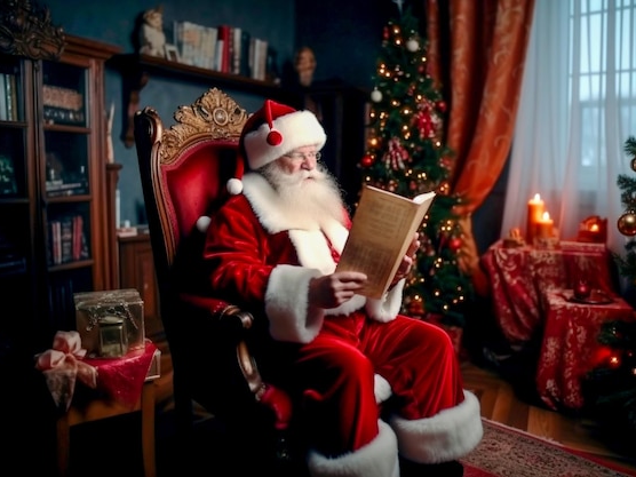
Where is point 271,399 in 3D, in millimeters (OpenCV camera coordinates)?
(-118, 413, 1522)

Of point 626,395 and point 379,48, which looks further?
point 379,48

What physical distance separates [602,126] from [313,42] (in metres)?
2.32

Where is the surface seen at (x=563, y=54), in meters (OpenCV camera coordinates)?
(1.37, -1.03, 3.29)

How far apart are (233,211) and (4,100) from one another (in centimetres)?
141

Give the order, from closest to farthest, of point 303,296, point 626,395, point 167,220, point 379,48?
point 303,296
point 167,220
point 626,395
point 379,48

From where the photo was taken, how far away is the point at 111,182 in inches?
123

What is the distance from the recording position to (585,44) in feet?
10.5

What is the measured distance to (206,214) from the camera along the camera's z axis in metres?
2.03

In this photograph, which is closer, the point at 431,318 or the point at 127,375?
the point at 127,375

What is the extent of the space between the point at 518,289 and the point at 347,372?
6.11 ft

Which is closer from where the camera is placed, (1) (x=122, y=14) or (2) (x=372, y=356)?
(2) (x=372, y=356)

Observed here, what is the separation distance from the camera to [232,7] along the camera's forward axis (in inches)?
167

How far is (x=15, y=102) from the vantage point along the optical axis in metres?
2.62

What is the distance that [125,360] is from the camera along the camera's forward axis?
5.48ft

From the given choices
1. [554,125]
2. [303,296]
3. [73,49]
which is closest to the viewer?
[303,296]

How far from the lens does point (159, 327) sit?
3.49 meters

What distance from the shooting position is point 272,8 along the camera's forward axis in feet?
15.0

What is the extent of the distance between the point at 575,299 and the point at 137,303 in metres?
1.99

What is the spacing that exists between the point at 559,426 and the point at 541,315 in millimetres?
715

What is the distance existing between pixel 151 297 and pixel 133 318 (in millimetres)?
1775

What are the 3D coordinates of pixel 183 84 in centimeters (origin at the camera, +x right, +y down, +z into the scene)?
(-89, -102, 393)

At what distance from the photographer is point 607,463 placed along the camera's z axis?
2.13 m
